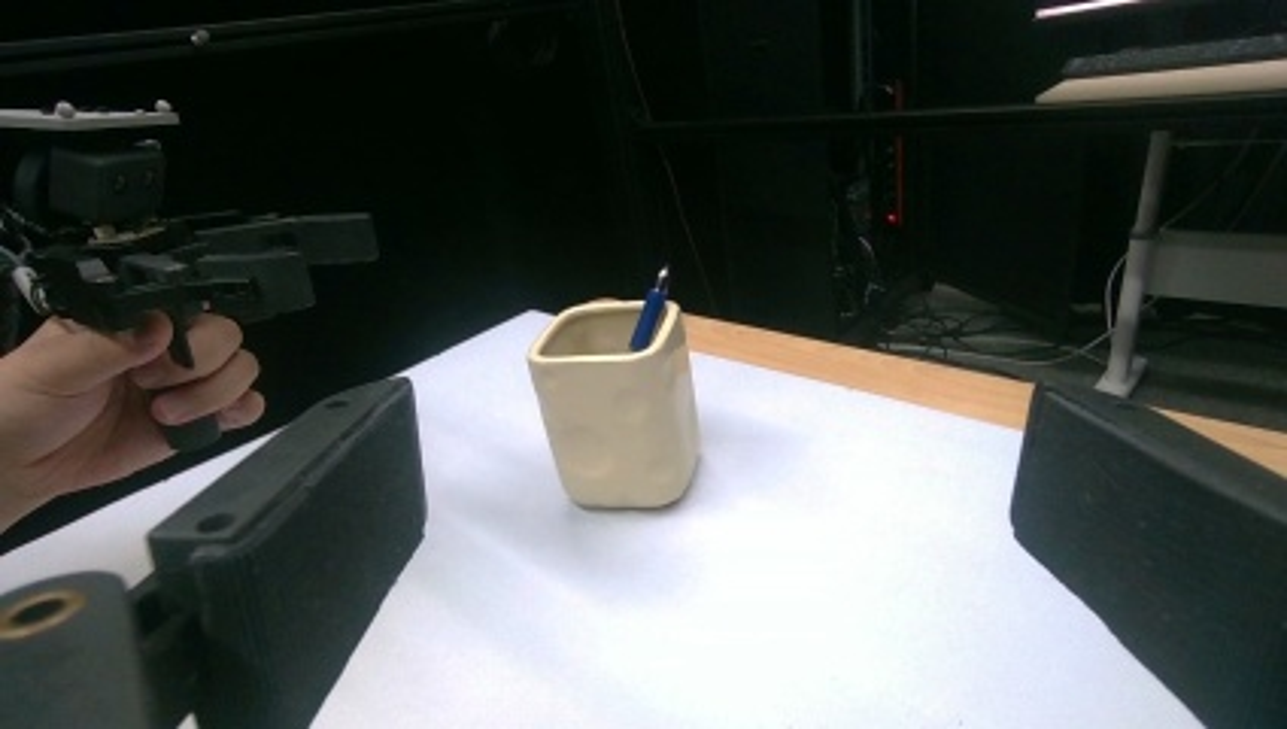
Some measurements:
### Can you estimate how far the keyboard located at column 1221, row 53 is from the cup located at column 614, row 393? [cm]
134.9

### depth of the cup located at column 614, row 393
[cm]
36.2

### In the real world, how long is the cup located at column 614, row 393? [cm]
13.1

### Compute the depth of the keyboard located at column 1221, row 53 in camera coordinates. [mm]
1105

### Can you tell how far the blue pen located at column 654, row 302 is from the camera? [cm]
41.1

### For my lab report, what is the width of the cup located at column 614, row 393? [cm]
9.0

